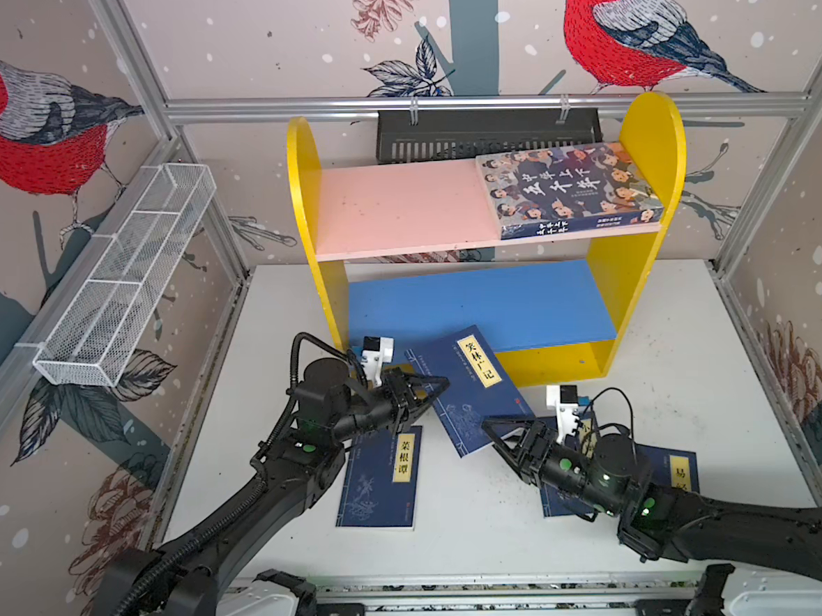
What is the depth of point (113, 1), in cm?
79.1
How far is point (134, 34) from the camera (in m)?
0.837
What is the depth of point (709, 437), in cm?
94.9
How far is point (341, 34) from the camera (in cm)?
87.3
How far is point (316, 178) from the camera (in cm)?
79.7
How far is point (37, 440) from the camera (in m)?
0.684
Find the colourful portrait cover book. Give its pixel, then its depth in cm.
(579, 188), 73.4 cm
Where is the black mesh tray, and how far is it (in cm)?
(436, 136), 96.2 cm
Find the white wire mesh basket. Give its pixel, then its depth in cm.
(96, 335), 71.5 cm
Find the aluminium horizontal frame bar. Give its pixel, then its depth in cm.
(182, 109), 91.9 cm
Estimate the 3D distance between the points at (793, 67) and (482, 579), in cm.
103.0
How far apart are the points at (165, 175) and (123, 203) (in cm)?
10.6
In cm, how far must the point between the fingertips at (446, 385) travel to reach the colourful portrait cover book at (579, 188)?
35.2
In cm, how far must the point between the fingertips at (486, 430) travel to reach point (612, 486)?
20.3
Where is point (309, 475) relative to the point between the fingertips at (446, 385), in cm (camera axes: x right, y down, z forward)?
-15.7, 7.9, -17.9
